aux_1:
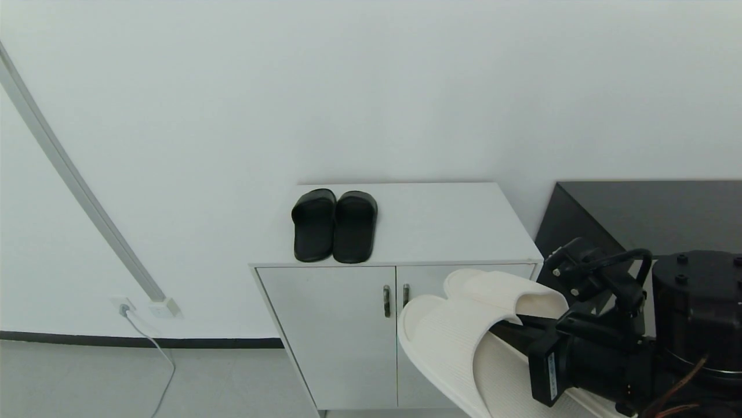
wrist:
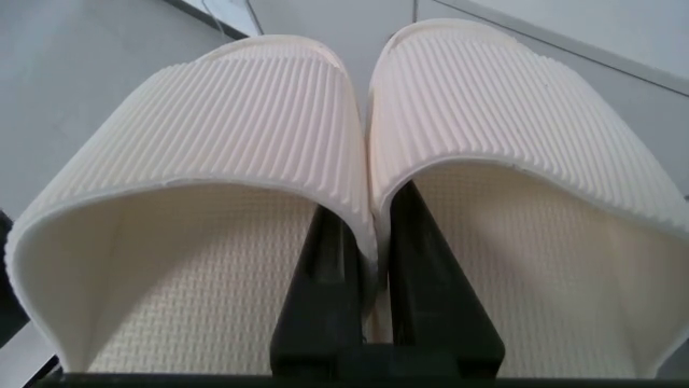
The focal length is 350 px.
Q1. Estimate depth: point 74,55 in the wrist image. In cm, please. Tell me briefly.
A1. That's 152 centimeters.

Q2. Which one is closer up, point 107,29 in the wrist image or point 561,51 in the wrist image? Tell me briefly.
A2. Point 561,51 in the wrist image is in front.

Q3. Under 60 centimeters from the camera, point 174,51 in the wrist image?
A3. no

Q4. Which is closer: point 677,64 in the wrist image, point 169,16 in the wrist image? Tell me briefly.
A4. Point 677,64 in the wrist image is closest.

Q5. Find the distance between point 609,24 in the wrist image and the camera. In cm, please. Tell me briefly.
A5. It's roughly 26 centimeters from the lens.

